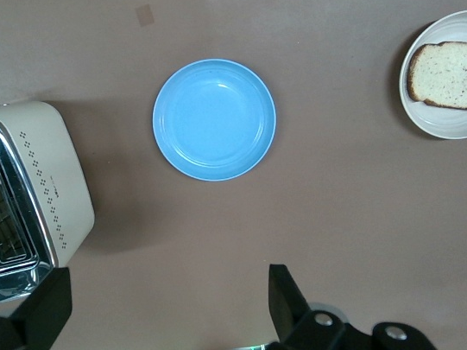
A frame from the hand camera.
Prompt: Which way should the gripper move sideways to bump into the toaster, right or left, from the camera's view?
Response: left

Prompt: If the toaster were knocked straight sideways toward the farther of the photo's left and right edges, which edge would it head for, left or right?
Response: right

